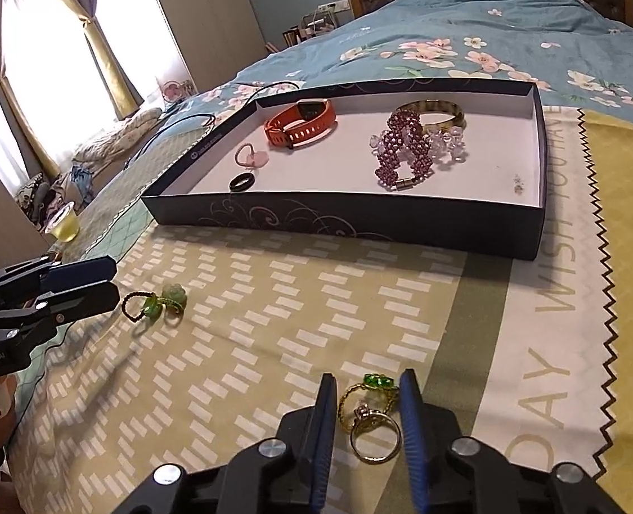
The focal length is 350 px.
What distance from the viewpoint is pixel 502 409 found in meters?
0.100

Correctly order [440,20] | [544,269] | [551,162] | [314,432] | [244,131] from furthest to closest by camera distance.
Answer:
[440,20] → [244,131] → [551,162] → [544,269] → [314,432]

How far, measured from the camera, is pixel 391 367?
12.8 centimetres

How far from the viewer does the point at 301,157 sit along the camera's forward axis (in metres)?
0.280

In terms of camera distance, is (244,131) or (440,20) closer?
(244,131)

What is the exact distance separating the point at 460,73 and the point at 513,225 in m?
0.505

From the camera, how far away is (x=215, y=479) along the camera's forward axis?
6.8 cm

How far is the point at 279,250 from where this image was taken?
20.4 cm

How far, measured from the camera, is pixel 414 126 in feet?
0.723

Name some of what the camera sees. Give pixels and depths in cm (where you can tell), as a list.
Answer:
- dark shallow box [335, 222]: 18.7 cm
- green-stone ring [152, 306]
- green stone [377, 381]: 12.2 cm

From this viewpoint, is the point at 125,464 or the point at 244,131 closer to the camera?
the point at 125,464

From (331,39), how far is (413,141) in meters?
1.296

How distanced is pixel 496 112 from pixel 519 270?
18.1cm

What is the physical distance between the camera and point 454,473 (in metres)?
0.063

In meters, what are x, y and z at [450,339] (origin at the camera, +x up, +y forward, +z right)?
(-0.033, 0.128, 0.053)

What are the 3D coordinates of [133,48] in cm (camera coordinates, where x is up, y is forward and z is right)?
(158.4, 197.8, -141.3)

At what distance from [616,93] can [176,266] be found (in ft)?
2.615

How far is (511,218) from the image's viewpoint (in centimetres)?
13.0
